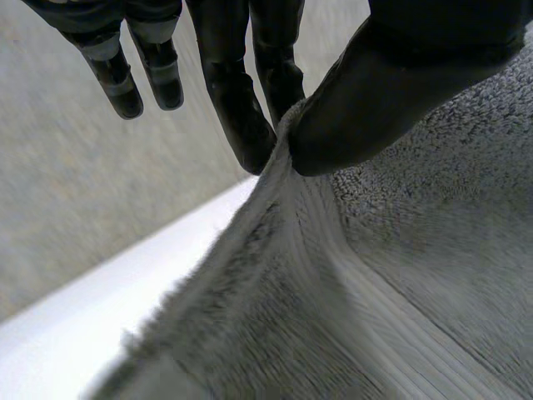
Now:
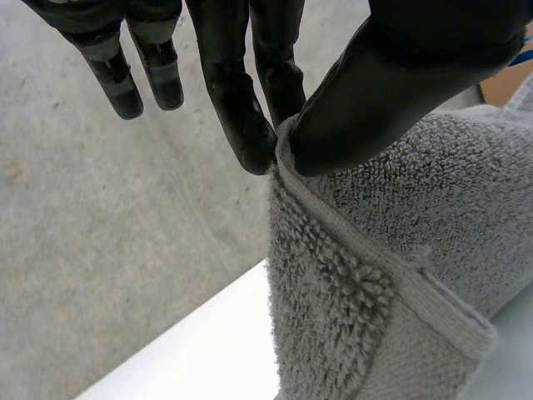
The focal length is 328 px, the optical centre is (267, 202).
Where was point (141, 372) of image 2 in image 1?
[147, 256]
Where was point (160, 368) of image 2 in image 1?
[167, 252]
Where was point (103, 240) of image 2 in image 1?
[106, 118]
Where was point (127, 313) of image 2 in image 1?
[131, 200]
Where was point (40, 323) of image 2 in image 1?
[40, 199]
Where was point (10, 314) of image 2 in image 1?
[7, 185]
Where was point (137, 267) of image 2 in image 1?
[143, 153]
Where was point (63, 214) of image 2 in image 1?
[61, 82]
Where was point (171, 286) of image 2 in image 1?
[178, 178]
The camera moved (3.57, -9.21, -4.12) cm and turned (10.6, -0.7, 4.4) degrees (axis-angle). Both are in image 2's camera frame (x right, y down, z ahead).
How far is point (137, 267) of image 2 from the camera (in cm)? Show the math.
Same point in image 1: (143, 153)
Lens distortion: small
Corrected for the turn = (143, 153) rotated by (-10.6, 0.7, -4.4) degrees = (147, 223)
Parallax in y = 223 - 267 = -44 px
Pixels from centre = 223 - 202 = 21 px
Depth = (focal length × move down - pixels from centre × move ahead) / parallax = (328 × (-9.21) - 21 × (-4.12)) / (-44) = (-3020.88 - (-86.52)) / (-44) = -2934.36 / (-44) = 66.7 cm
